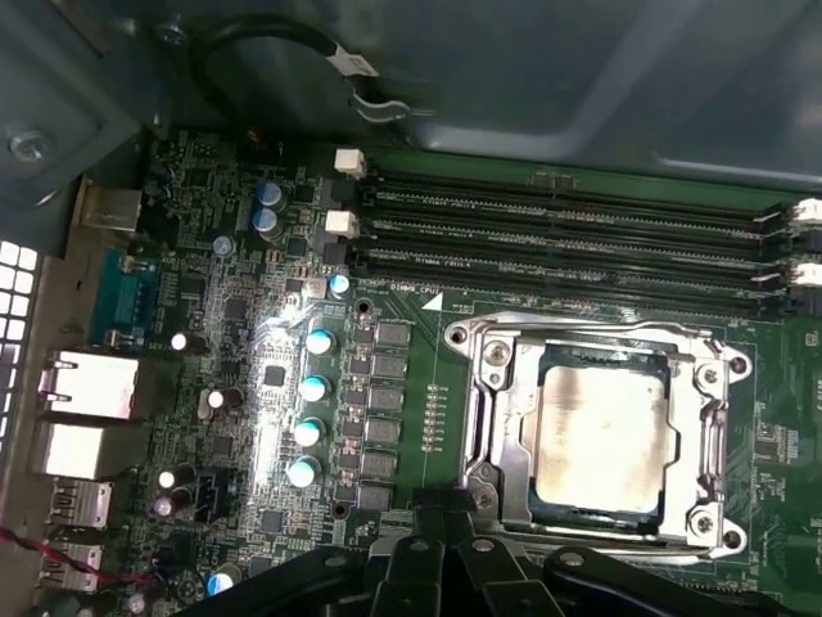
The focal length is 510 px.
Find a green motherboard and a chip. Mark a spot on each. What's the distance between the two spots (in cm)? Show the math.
Green motherboard: at (254, 298), depth ≈ 17.3 cm
Chip: at (392, 334), depth ≈ 16.5 cm
Gap across the image ≈ 4.9 cm
Depth gap = 17.3 − 16.5 = 0.8 cm
Distance = √(gap across the image² + depth gap²) = √(4.9² + 0.8²) = 5.0 cm
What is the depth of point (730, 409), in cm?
17.0
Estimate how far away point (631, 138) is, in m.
0.160
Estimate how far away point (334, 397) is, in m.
0.169
